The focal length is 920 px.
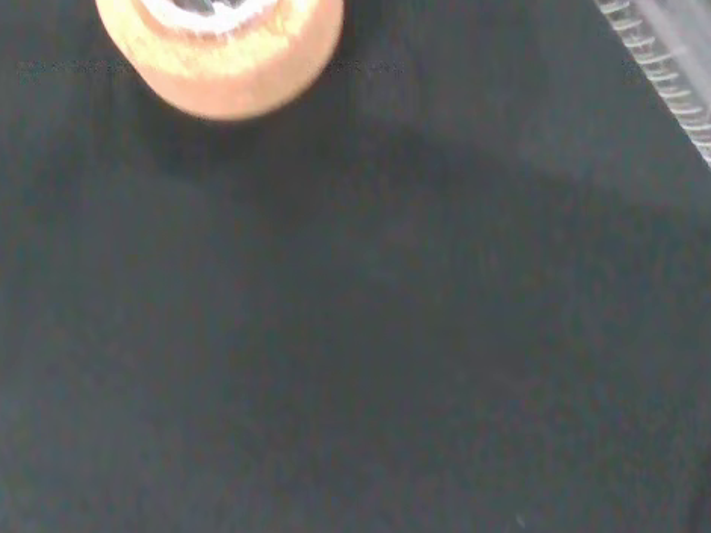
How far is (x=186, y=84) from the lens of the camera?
30.3cm

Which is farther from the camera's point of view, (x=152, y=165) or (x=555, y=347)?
(x=152, y=165)

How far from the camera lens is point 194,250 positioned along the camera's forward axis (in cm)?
31.3

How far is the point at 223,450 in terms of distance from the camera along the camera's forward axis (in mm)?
295

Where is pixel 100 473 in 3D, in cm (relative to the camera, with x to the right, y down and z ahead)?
(-8.2, 6.7, 29.8)

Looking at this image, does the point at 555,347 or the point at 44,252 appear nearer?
the point at 555,347

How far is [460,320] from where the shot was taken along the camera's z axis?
0.969 ft

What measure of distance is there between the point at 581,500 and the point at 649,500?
19mm

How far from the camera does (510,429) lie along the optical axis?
0.28m

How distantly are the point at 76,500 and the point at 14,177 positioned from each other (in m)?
0.12

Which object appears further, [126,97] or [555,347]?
[126,97]

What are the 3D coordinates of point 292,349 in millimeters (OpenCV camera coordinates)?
(-20, 27, 300)

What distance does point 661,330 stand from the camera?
0.29m

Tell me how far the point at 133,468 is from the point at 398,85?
0.15m

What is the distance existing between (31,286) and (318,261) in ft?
0.33

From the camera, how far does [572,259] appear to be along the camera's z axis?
0.970 ft

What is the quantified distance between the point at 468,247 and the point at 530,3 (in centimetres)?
8.8

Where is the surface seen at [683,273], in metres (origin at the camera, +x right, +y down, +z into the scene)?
(0.101, 0.002, 0.290)

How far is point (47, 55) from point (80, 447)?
0.14 m

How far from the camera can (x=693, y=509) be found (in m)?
0.27

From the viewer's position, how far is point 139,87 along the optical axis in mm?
330
